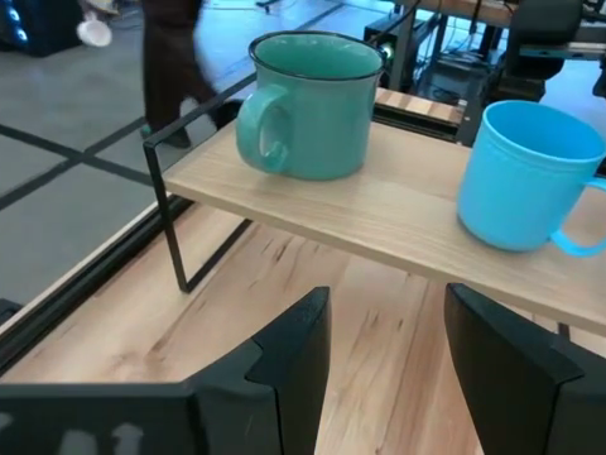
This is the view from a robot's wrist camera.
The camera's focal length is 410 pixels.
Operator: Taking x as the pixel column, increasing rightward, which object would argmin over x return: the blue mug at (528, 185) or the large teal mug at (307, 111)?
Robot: the large teal mug
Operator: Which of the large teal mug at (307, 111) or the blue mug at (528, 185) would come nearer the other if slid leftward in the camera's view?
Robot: the blue mug
